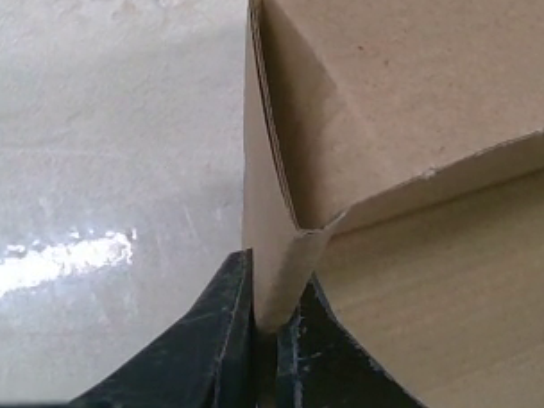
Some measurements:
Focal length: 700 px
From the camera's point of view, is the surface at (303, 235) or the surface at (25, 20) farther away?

The surface at (25, 20) is farther.

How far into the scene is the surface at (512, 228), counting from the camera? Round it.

Around 21 cm.

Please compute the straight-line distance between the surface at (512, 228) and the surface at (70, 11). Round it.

16 cm

